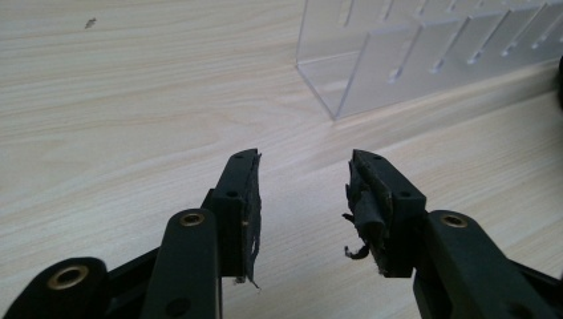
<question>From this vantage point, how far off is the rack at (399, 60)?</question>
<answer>Roughly 180 mm</answer>
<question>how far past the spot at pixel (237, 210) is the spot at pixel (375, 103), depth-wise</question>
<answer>Roughly 137 mm</answer>
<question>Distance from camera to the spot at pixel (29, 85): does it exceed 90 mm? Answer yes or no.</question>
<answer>Yes</answer>
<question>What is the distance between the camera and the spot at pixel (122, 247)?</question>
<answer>Roughly 143 mm</answer>
